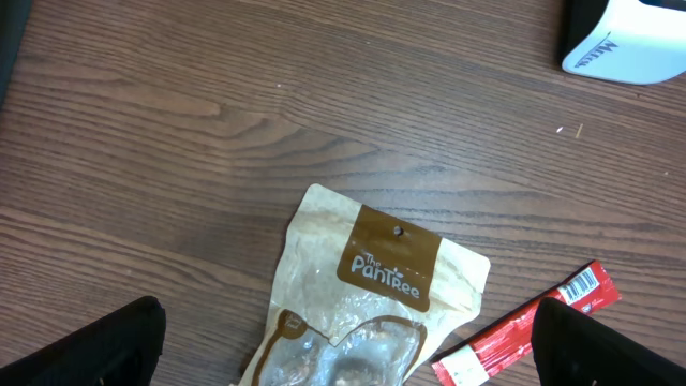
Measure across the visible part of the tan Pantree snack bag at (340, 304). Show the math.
Physical size ≈ 13.6 cm
Opposite edges: (273, 283), (445, 337)
Size in pixels = √((445 - 273)² + (337 - 283)²) = 180 px
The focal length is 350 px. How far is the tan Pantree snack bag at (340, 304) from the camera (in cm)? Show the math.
Depth = focal length · physical size / size in pixels = 350 · 13.6 / 180 = 26.4 cm
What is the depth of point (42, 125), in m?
0.28
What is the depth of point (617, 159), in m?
0.29
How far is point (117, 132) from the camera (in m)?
0.28
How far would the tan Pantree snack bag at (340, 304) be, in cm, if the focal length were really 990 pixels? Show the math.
Depth = focal length · physical size / size in pixels = 990 · 13.6 / 180 = 74.8 cm
